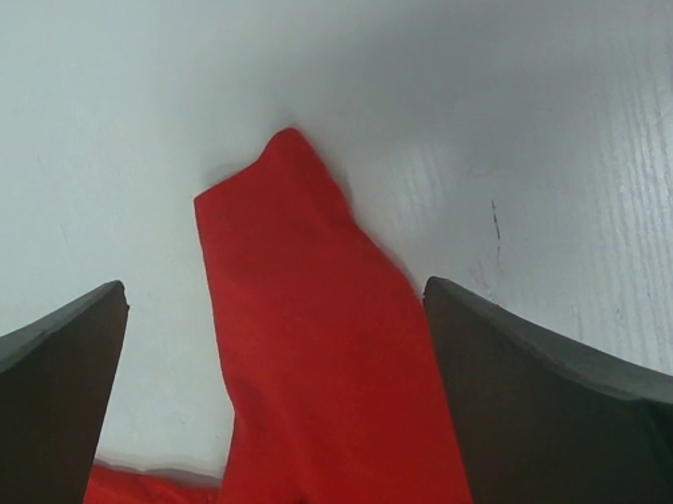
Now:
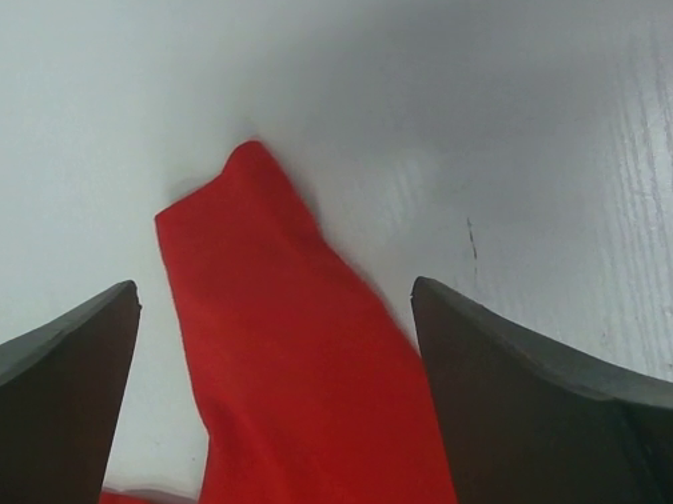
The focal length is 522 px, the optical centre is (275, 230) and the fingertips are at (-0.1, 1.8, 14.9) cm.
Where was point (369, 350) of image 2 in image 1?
[395, 328]
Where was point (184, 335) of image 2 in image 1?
[216, 314]
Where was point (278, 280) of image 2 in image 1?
[310, 261]
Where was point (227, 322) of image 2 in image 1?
[260, 300]
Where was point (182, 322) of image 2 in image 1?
[214, 301]
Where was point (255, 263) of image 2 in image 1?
[289, 244]
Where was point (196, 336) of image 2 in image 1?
[228, 316]
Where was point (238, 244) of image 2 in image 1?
[273, 226]
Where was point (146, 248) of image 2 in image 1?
[182, 230]
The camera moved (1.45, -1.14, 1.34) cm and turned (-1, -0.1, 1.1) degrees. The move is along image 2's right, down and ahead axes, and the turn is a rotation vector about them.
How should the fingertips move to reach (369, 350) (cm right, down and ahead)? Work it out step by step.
Match in image 1: (395, 328)
Lens distortion: small
Without the rotation = (395, 328) rotated by (1, 0.1, -1.1) degrees = (397, 316)
Parallax in y = 316 - 350 = -34 px
Pixels from centre = 316 - 230 = 86 px
Depth = (focal length * move down - pixels from centre * move ahead) / parallax = (522 * (-1.14) - 86 * 1.34) / (-34) = (-595.08 - 115.24) / (-34) = -710.32 / (-34) = 20.9 cm
Right of the camera = (x - centre x) * depth / focal length = (369 - 275) * 20.9 / 522 = 3.8 cm
Down from the camera = (y - centre y) * depth / focal length = (350 - 230) * 20.9 / 522 = 4.8 cm
From the fingertips = (right, down, depth) - fingertips = (3.8, 4.8, 20.9) - (-0.1, 1.8, 14.9) = (3.9, 3.0, 6.0) cm
Between the fingers? no
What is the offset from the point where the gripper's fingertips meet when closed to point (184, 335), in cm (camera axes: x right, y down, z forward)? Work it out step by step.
Match in image 1: (216, 314)
Lens distortion: small
Without the rotation = (216, 314) rotated by (1, 0.1, -1.1) degrees = (219, 306)
Parallax in x = 219 - 184 = 35 px
Pixels from centre = 219 - 275 = -56 px
Depth = (focal length * move right - pixels from centre * move ahead) / parallax = (522 * 1.45 - (-56) * 1.34) / 35 = (756.9 - (-75.04)) / 35 = 831.94 / 35 = 23.8 cm
Right of the camera = (x - centre x) * depth / focal length = (184 - 275) * 23.8 / 522 = -4.1 cm
Down from the camera = (y - centre y) * depth / focal length = (335 - 230) * 23.8 / 522 = 4.8 cm
From the fingertips = (right, down, depth) - fingertips = (-4.1, 4.8, 23.8) - (-0.1, 1.8, 14.9) = (-4.0, 3.0, 8.9) cm
Between the fingers? no
